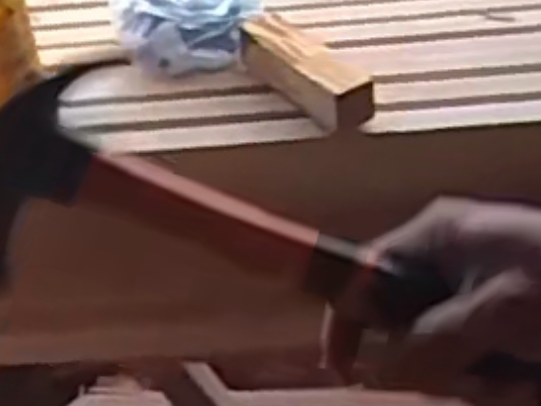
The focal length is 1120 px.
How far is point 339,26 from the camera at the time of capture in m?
1.28

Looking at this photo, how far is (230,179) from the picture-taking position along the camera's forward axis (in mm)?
1170

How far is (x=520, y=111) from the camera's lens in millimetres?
1119

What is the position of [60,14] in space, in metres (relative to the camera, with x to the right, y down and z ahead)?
(-0.258, -0.231, 1.366)

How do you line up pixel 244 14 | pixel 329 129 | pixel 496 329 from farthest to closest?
pixel 244 14 → pixel 329 129 → pixel 496 329

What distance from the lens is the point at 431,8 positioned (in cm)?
129.0

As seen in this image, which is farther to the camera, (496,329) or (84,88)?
(84,88)

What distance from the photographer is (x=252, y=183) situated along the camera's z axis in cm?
118.1

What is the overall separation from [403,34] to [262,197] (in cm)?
25.4

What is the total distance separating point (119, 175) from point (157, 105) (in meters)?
0.71

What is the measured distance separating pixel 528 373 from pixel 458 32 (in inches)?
32.46

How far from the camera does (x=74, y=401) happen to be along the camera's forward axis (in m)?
1.55

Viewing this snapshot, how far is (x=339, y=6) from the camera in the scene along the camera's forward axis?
51.43 inches

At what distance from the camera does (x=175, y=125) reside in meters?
1.16

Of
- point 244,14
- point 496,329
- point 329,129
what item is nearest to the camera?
point 496,329

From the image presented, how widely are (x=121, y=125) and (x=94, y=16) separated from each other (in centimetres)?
25.4

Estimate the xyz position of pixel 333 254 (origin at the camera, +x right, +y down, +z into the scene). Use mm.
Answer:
(28, 22, 487)

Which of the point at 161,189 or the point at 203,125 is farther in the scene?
the point at 203,125

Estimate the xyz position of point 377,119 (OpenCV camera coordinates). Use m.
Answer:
(0.107, -0.084, 1.118)

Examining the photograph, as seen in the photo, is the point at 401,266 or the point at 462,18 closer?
the point at 401,266

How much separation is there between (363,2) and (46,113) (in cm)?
88.4

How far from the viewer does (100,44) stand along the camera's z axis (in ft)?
4.29

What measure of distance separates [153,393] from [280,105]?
21.21 inches
